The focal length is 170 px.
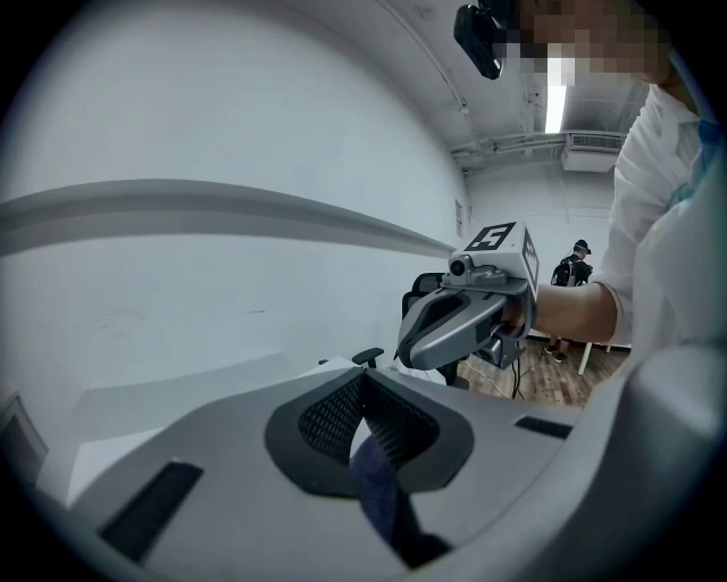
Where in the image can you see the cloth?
[381, 491]

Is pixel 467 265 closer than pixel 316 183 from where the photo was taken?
Yes

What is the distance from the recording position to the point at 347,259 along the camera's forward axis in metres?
1.005

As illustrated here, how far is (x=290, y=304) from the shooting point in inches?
31.12

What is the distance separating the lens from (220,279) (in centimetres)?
56.8

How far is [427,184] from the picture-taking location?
55.79 inches

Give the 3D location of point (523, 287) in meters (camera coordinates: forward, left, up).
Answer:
(0.121, -0.142, 0.001)

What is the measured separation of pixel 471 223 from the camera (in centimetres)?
256.7

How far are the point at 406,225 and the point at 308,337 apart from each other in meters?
0.992

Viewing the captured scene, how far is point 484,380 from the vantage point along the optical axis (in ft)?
4.968

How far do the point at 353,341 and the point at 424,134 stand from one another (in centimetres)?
207.3

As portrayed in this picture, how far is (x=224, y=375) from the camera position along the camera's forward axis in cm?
53.3

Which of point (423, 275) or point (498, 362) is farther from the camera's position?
point (423, 275)

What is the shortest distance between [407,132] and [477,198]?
2.037 m

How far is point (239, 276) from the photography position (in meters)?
0.619

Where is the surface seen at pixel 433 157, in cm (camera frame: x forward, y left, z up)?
(150.8, -74.6, 141.0)

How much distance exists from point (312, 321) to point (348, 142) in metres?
0.991

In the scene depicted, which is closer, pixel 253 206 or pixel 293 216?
pixel 253 206
